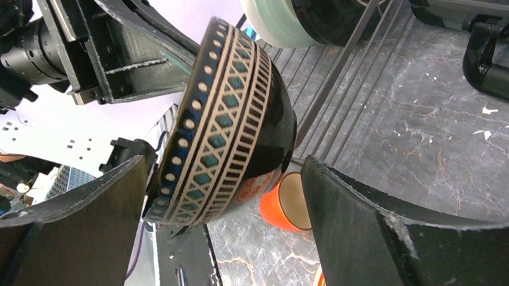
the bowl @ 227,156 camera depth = 0.11 m.
